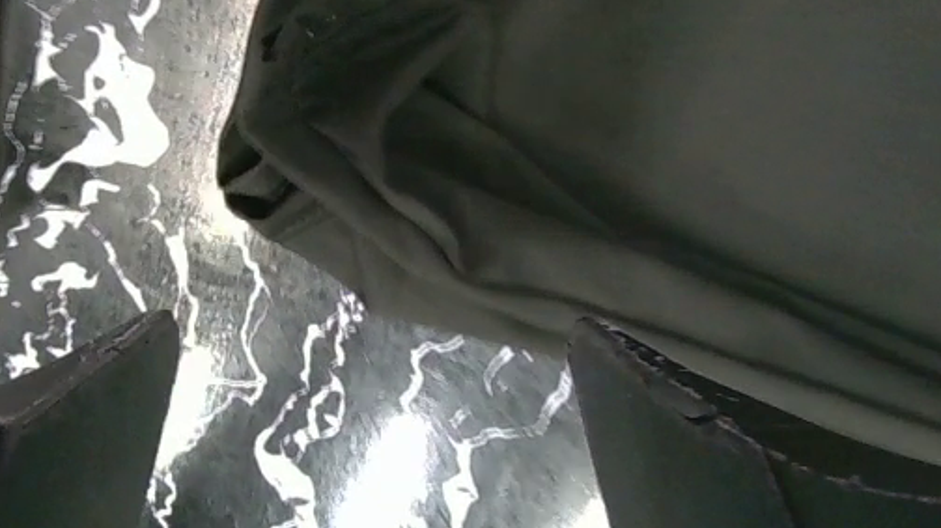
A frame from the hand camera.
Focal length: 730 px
- If the jaws kept going straight ahead, would they pass within 2 inches of the dark cloth at <618, 56>? (yes/no)
- no
- How far forward is the dark cloth at <618, 56>, measured from the fingertips along where the gripper points?
- 2.7 inches
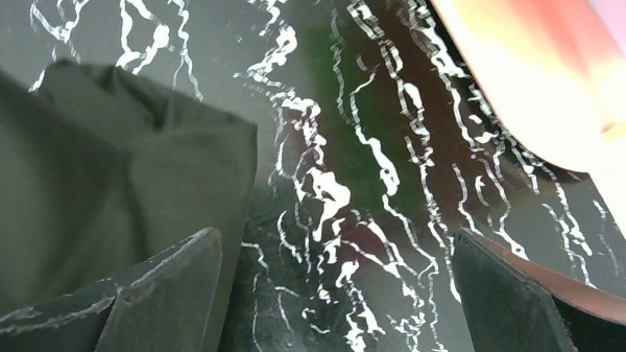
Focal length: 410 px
- How far forward is the dark cloth at <119, 165>, measured from the fingertips along where the gripper points?
- 4.6 inches
